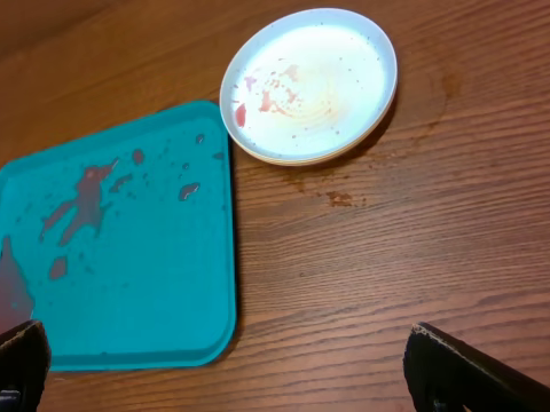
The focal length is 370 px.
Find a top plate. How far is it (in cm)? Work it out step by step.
Pixel: (308, 82)
Opposite edges: (226, 128), (392, 45)
Size in the image = √((392 − 226)² + (128 − 45)²) = 186 px
Real size ≈ 18.4 cm
Depth = focal length × real size ÷ size in the image = 370 × 18.4 ÷ 186 = 36.6 cm
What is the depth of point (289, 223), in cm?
37.3
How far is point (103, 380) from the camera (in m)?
0.402
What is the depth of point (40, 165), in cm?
56.7
